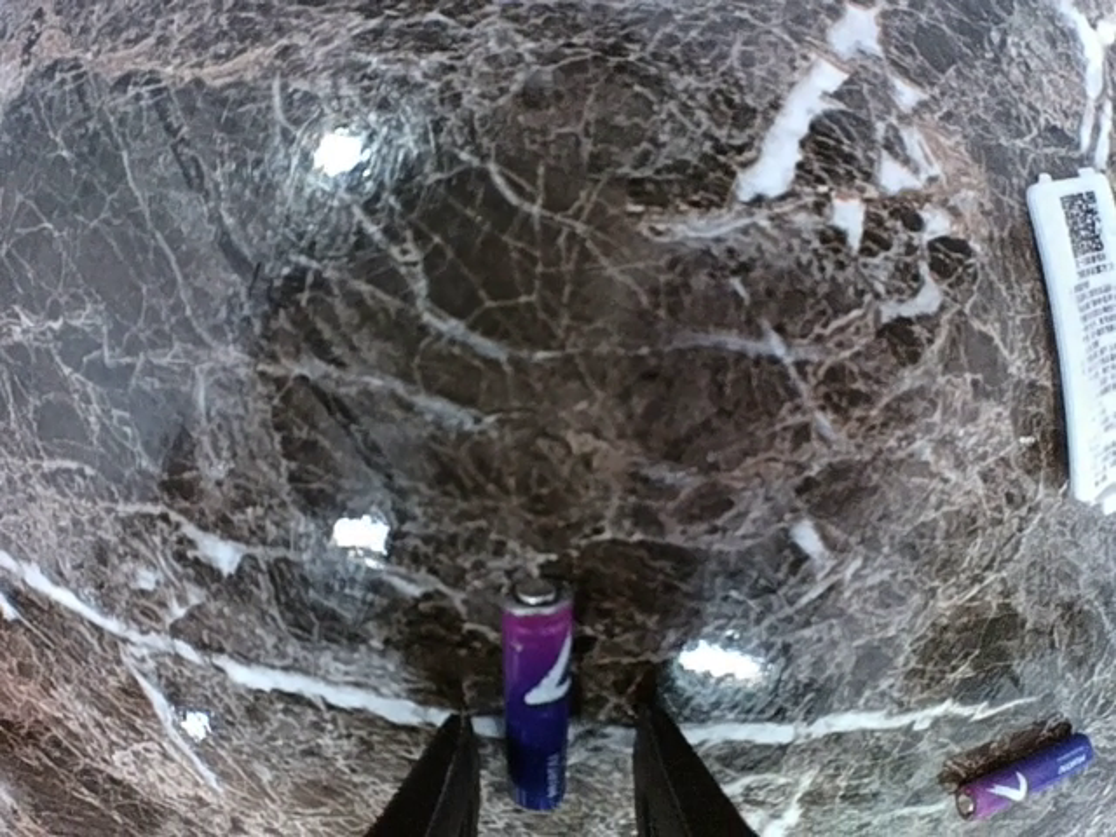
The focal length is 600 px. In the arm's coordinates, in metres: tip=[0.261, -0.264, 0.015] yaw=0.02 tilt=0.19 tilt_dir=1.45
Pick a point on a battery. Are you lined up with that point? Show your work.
Battery: pixel (541, 605)
Where the gripper would land: (557, 737)
Gap right in the picture ~ -0.002 m
Gap up in the picture ~ 0.028 m
Picture right, in the arm's axes = (cos(yaw), sin(yaw)) = (cos(0.02), sin(0.02)) = (1.000, 0.020)
Picture up, in the arm's axes = (-sin(yaw), cos(yaw)) = (-0.020, 1.000)
Move = gap right * picture right + gap up * picture up = -0.002 * (1.000, 0.020) + 0.028 * (-0.020, 1.000) = (-0.003, 0.028) m
Goal = tip + move = (0.261, -0.264) + (-0.003, 0.028) = (0.258, -0.236) m
Distance to move = sqrt((-0.003)**2 + 0.028**2) = 0.028 m
Lined up (within 0.02 m)? 0.028 >= 0.02, so no
